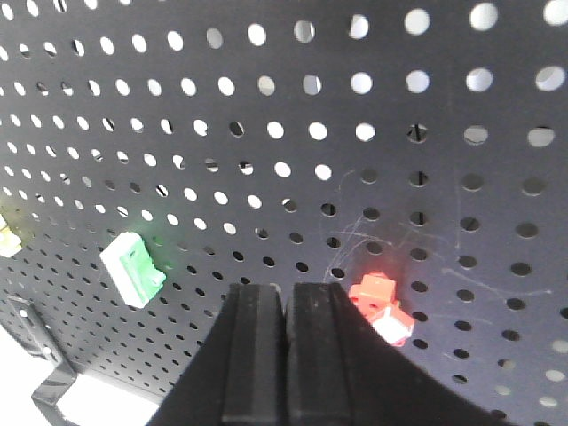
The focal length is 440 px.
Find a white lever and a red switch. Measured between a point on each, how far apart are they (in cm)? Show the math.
White lever: at (390, 326), depth ≈ 17.8 cm
Red switch: at (381, 306), depth ≈ 17.9 cm
Difference in the image plane ≈ 0.8 cm
Depth difference = 17.9 - 17.8 = 0.1 cm
Total distance = √(difference in the image plane² + depth difference²) = √(0.8² + 0.1²) = 0.8 cm
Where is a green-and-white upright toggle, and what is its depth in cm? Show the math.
Position in the image: (131, 269)
Edges: (114, 239), (151, 299)
Span in the image = √((151 - 114)² + (299 - 239)²) = 70 px
Real span ≈ 3.9 cm
Depth = focal length × real span / span in the image = 440 × 3.9 / 70 = 24.5 cm
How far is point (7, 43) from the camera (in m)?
0.19
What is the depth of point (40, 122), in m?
0.21
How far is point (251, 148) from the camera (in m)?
0.17
